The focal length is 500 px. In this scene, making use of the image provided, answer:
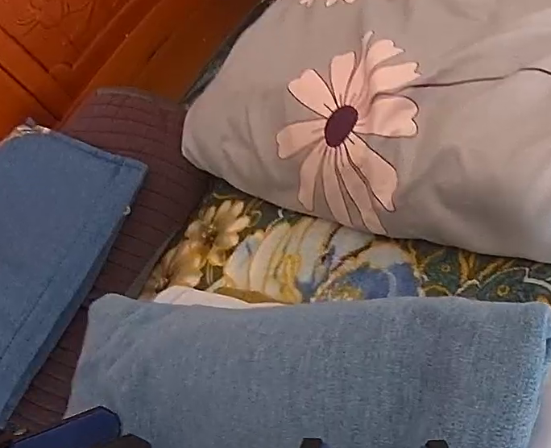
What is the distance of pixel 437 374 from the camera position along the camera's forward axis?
13.3 cm

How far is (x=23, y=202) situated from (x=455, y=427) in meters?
0.45

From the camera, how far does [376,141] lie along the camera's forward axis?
0.32m

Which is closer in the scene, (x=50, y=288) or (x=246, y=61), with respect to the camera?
(x=50, y=288)

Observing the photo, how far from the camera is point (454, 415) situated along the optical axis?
4.85 inches

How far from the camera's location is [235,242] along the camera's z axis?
44.5cm

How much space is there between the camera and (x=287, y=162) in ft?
1.27

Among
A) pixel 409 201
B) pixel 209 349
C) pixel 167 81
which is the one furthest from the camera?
pixel 167 81

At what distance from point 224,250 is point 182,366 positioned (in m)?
0.25

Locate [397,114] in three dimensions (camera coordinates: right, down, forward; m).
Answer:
(0.077, -0.073, 0.311)

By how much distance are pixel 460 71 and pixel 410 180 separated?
8.7 centimetres

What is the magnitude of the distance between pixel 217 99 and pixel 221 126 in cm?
3.0

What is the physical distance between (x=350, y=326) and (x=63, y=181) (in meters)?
0.37

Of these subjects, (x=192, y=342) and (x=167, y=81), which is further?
(x=167, y=81)

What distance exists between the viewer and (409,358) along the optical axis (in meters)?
0.14

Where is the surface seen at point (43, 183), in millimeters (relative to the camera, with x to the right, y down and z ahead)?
(-228, -48, 447)

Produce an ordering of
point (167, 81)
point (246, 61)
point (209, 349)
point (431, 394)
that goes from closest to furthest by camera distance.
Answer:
1. point (431, 394)
2. point (209, 349)
3. point (246, 61)
4. point (167, 81)

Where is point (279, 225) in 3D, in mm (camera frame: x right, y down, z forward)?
(4, 1, 428)

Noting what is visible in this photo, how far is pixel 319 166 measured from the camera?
35.7cm

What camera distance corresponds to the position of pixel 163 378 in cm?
20.2

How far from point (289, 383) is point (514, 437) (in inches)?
3.09

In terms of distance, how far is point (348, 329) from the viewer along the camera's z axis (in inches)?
6.28

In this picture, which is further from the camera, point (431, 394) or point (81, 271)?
point (81, 271)
